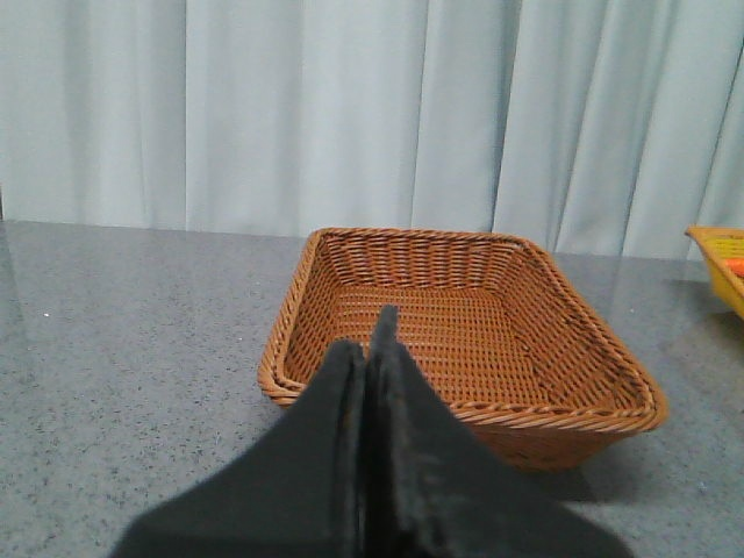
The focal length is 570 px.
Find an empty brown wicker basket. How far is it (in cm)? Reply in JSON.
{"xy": [546, 412], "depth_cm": 31.7}
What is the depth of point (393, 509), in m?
0.069
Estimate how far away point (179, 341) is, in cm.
49.8
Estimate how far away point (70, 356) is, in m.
0.465
